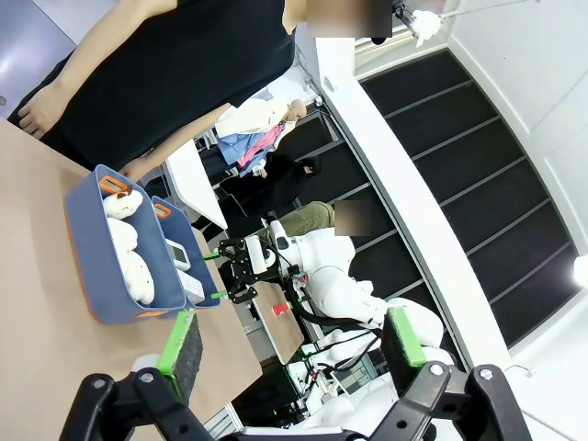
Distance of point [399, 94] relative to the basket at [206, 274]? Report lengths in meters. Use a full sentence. The direct distance between the basket at [206, 274] and point [399, 94] works out to 4.10 m.
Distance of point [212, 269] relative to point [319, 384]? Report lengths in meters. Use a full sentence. The direct distance between point [319, 384] and point [212, 269] works out to 1.32 m.
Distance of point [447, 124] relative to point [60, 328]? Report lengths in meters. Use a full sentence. The direct distance between point [60, 328] and point [447, 124] works out to 4.49 m.
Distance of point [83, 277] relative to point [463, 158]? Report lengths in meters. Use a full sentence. The direct distance between point [463, 158] and point [83, 277] works out to 4.27 m.
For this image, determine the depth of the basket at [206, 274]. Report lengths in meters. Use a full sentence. The estimated depth of the basket at [206, 274] from the camera is 0.85 m.
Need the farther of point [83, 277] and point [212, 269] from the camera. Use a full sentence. Seen from the camera, of point [83, 277] and point [212, 269] the further one is point [212, 269].
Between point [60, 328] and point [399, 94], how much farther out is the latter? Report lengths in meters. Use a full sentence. Point [399, 94] is more remote from the camera than point [60, 328] by 3.71 m.
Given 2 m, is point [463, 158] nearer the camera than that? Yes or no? no
